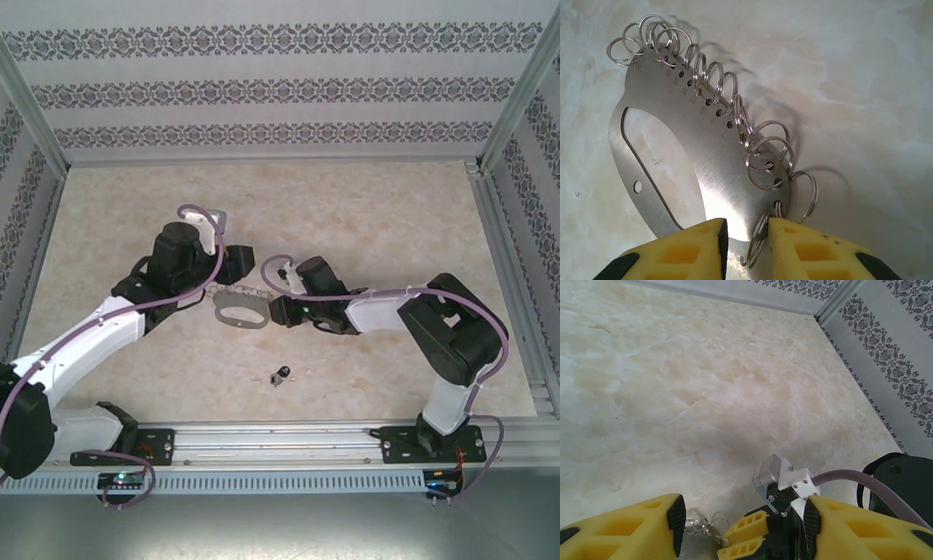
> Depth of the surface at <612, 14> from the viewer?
Relative to the camera, the surface at <612, 14> sits at a depth of 0.199 meters.
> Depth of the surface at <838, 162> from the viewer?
Relative to the camera, the surface at <838, 162> sits at a depth of 0.094 meters.
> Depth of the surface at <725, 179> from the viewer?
Relative to the camera, the surface at <725, 179> sits at a depth of 0.116 meters.
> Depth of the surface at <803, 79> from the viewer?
Relative to the camera, the surface at <803, 79> sits at a depth of 0.108 meters.
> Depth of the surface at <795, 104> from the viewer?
Relative to the camera, the surface at <795, 104> sits at a depth of 0.107 meters.
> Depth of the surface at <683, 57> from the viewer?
Relative to the camera, the surface at <683, 57> sits at a depth of 0.147 meters.
